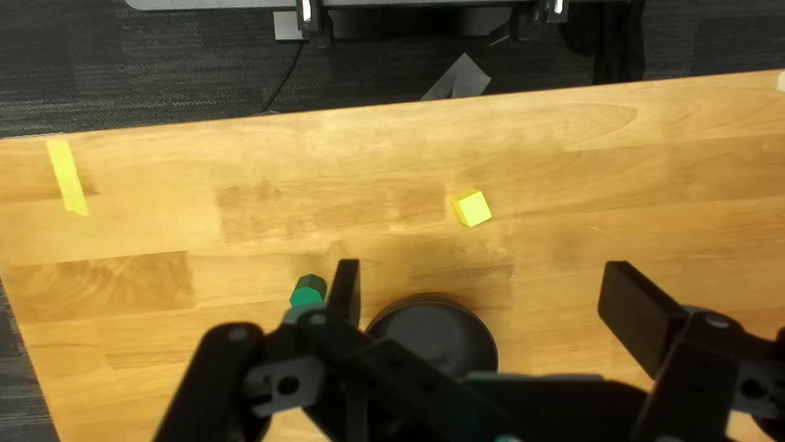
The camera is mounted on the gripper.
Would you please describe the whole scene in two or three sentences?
The camera looks down past black gripper fingers at a light wooden tabletop. On it are a small yellow block, a green object, a round black dish and a strip of yellow tape. Beyond the table's edge there is a dark floor with a cable and some other items on it.
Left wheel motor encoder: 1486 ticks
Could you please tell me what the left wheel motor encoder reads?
1486 ticks
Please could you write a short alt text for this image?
A robot gripper above a wooden table holding a few small, simple objects.
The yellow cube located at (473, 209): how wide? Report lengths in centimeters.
3.7 centimeters
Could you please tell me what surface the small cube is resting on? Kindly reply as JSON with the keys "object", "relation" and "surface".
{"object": "small cube", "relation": "on", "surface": "wooden tabletop"}
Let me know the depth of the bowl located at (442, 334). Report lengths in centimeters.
58.8 centimeters
